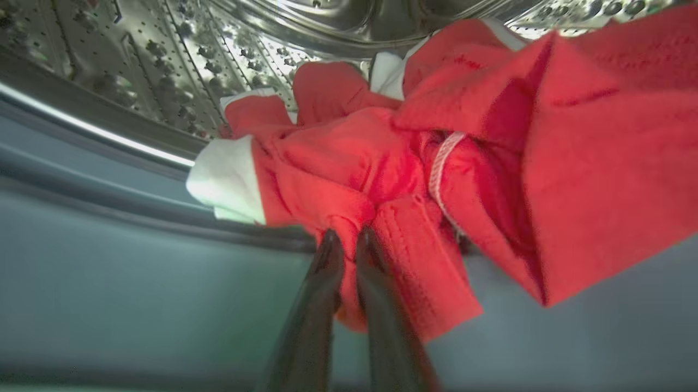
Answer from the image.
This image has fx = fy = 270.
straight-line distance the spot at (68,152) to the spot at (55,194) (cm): 2
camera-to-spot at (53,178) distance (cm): 11
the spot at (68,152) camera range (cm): 11
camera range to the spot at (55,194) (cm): 11
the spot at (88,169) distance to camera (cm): 12
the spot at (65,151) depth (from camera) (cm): 11
